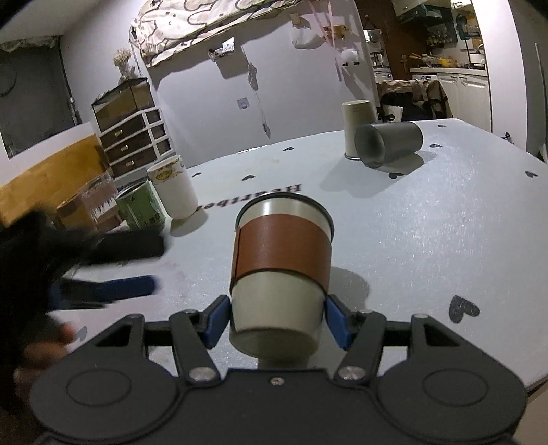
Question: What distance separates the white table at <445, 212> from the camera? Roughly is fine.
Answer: around 24 cm

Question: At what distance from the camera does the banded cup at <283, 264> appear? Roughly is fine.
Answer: around 12 cm

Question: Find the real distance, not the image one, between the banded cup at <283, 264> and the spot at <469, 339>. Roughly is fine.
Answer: around 14 cm

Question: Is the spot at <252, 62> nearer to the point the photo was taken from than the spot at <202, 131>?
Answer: yes

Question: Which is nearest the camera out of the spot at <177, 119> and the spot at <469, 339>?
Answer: the spot at <469, 339>

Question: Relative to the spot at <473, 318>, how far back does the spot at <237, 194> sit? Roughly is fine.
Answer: around 30 cm

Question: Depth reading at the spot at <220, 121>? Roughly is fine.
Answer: around 122 cm

